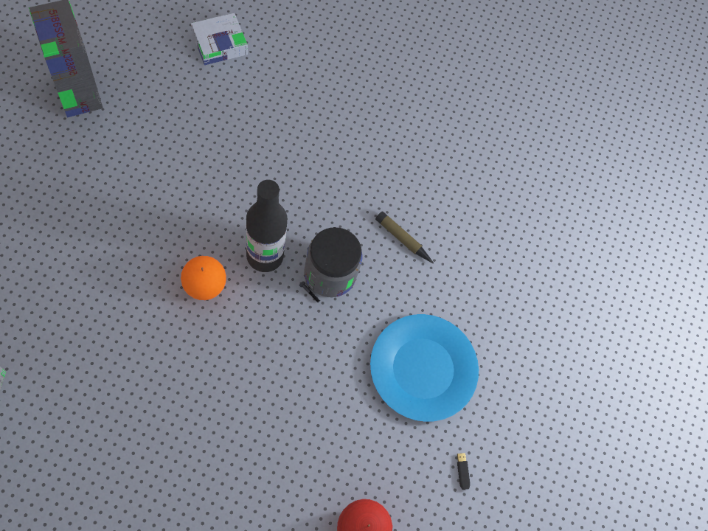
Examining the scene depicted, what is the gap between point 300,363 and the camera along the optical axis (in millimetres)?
1249

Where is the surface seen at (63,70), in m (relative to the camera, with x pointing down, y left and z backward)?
(-0.300, 0.447, -1.247)

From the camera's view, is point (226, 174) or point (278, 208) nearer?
point (278, 208)

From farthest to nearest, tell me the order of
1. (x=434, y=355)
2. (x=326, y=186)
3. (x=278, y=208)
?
1. (x=326, y=186)
2. (x=434, y=355)
3. (x=278, y=208)

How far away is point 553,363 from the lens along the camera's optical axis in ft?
4.261

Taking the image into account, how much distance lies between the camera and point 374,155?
1.402m

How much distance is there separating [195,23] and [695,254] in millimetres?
961

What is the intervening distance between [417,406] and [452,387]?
0.214 feet

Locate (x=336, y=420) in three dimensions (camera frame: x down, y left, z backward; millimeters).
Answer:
(234, 26, -1223)

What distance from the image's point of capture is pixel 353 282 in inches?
50.35

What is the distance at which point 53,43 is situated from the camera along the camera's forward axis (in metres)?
1.209

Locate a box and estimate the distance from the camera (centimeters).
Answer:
[66, 57], 122.2 centimeters

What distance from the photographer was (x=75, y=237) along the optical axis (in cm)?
128.1

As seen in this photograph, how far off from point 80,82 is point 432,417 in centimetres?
76.3

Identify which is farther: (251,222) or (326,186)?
(326,186)

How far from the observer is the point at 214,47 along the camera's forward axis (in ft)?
4.629

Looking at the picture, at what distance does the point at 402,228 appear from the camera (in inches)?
52.65

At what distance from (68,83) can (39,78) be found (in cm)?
13.5
